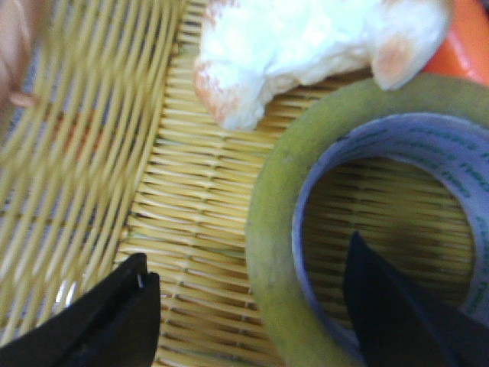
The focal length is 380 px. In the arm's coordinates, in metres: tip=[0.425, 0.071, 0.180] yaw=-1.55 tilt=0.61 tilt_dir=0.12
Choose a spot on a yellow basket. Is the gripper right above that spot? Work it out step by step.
Yellow basket: pixel (118, 167)
Where the gripper would land: (251, 278)
Offset right in the picture ≈ -0.062 m
Offset up in the picture ≈ 0.048 m
Picture right, in the arm's axes = (cos(yaw), sin(yaw)) = (cos(-1.55), sin(-1.55)) = (0.021, -1.000)
Picture up, in the arm's axes = (-sin(yaw), cos(yaw)) = (1.000, 0.021)
Move = offset right × picture right + offset up × picture up = -0.062 × (0.021, -1.000) + 0.048 × (1.000, 0.021) = (0.047, 0.063) m
Target = tip + move = (0.425, 0.071) + (0.047, 0.063) = (0.472, 0.134) m
Distance to move = √(0.047² + 0.063²) = 0.079 m
Lined up (within 0.02 m)? 0.079 ≥ 0.02, so no
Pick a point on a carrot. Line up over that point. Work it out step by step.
Carrot: pixel (462, 56)
Where the gripper would land: (251, 278)
Offset right in the picture ≈ 0.080 m
Offset up in the picture ≈ 0.078 m
Picture right, in the arm's axes = (cos(yaw), sin(yaw)) = (cos(-1.55), sin(-1.55)) = (0.021, -1.000)
Picture up, in the arm's axes = (-sin(yaw), cos(yaw)) = (1.000, 0.021)
Move = offset right × picture right + offset up × picture up = 0.080 × (0.021, -1.000) + 0.078 × (1.000, 0.021) = (0.080, -0.078) m
Target = tip + move = (0.425, 0.071) + (0.080, -0.078) = (0.505, -0.007) m
Distance to move = √(0.080² + (-0.078)²) = 0.112 m
Lined up to begin with (within 0.02 m)? 0.112 ≥ 0.02, so no
